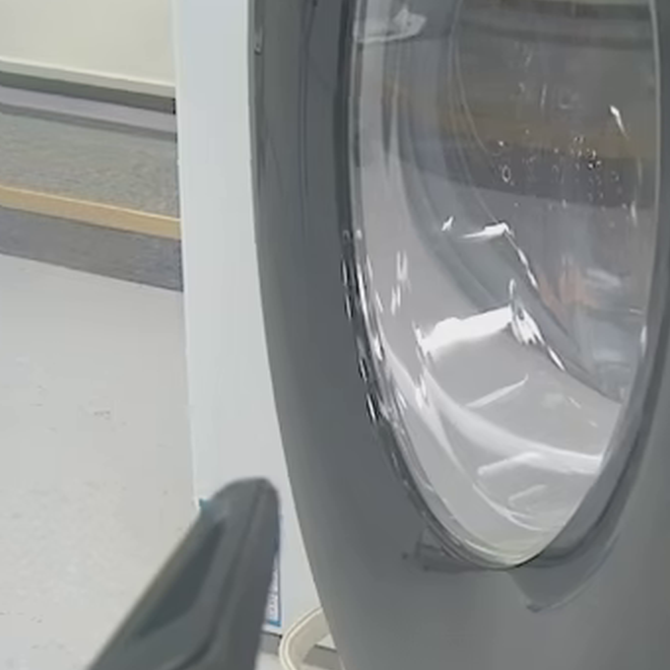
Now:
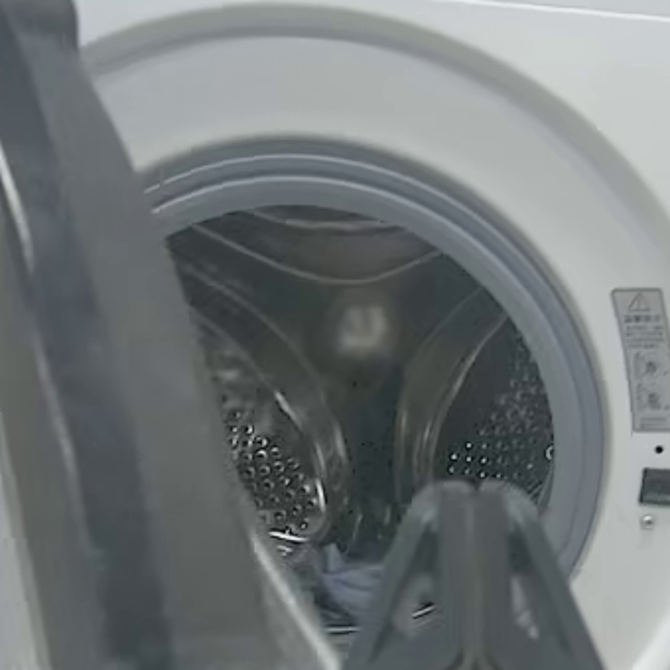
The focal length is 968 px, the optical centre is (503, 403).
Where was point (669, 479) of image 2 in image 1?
out of view
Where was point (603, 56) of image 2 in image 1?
out of view
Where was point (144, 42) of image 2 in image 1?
out of view
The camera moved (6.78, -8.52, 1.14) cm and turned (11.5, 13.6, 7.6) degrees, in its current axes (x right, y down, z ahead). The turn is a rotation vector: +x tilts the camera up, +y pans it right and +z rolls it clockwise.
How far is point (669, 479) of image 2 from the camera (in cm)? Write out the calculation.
Same point in image 1: out of view, so can't triangulate
Estimated depth ~ 55.3 cm
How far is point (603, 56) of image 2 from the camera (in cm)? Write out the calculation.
Same point in image 1: out of view, so can't triangulate
Estimated depth ~ 46.1 cm
